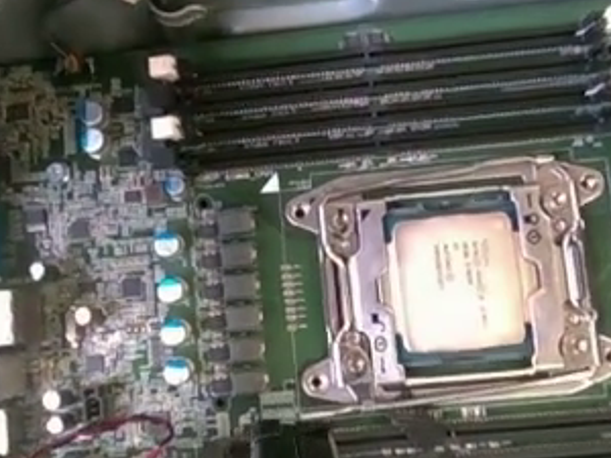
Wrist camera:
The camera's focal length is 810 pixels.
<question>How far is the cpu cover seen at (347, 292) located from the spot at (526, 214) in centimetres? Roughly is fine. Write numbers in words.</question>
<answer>Six centimetres.</answer>
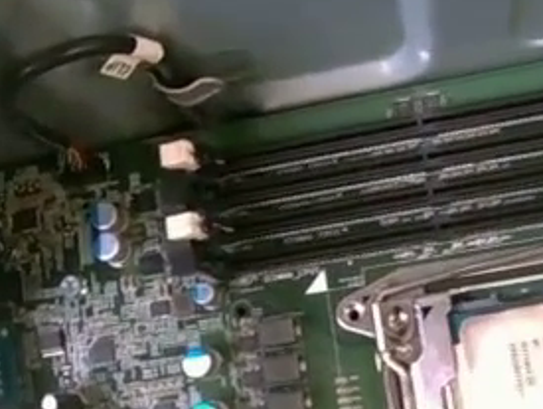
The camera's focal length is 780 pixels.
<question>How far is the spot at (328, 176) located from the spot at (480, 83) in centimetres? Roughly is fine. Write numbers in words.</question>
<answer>Five centimetres.</answer>
